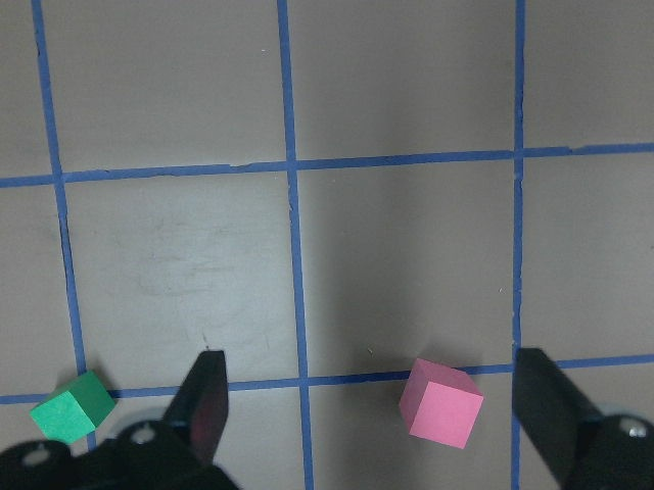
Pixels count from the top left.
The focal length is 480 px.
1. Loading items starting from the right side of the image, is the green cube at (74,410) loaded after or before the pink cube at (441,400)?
after
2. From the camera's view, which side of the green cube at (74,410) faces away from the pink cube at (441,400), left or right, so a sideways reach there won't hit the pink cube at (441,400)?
left
